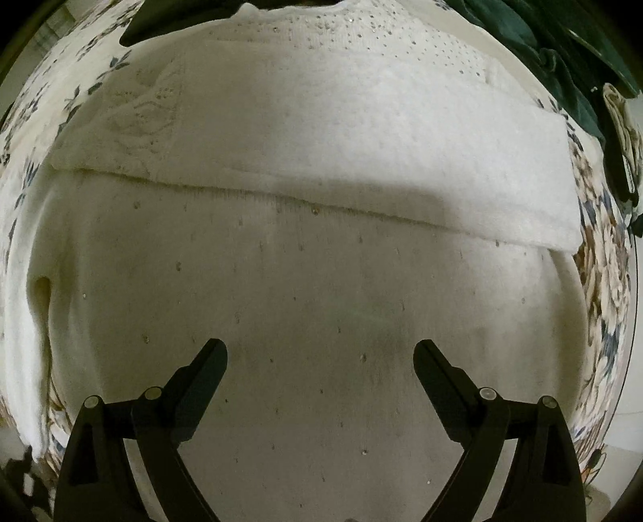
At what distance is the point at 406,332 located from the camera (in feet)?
0.44

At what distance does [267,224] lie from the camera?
0.13 metres

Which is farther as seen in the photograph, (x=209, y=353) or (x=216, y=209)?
(x=216, y=209)

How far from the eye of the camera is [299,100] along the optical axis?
13.9cm

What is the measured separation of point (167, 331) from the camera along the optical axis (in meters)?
0.11

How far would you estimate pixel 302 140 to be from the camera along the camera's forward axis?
5.35 inches

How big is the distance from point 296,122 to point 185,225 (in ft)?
0.31

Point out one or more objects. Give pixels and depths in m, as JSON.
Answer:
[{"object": "small white knitted sweater", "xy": [322, 281], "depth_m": 0.130}]

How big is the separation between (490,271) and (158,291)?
0.709 feet

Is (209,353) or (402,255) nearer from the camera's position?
(209,353)

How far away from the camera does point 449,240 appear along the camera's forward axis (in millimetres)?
144

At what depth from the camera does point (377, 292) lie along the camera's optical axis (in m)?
0.13

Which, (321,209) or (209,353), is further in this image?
(321,209)

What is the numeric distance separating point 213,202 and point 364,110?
0.12 metres

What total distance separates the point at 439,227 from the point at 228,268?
0.13 m

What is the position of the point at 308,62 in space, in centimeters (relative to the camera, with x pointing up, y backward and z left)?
(16.3, -14.4, 1.4)

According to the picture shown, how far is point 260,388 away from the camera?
11.8 cm

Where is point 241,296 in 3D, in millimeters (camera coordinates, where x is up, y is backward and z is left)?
(-15, -123, 45)
